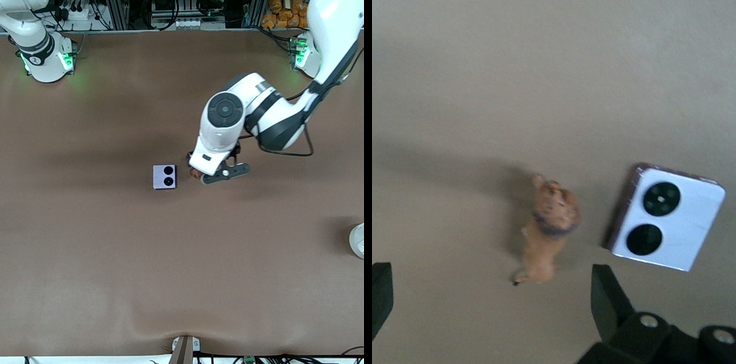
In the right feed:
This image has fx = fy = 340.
how far is the hand from the lion statue seen at column 546, row 227 at the finger tips
[A] 7.4 cm
[B] 15.2 cm
A
What distance is the phone seen at column 667, row 218 from the robot's fingertips?
[A] 36.2 cm
[B] 18.4 cm
B
